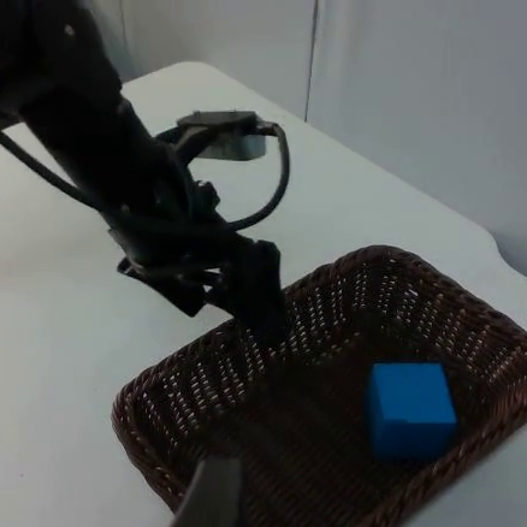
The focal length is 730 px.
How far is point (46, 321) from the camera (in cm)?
65.2
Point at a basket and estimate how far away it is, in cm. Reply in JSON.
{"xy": [282, 408], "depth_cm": 57.5}
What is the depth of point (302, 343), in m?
0.603
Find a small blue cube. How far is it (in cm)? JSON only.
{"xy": [410, 412], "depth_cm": 50.5}
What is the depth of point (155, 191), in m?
0.431
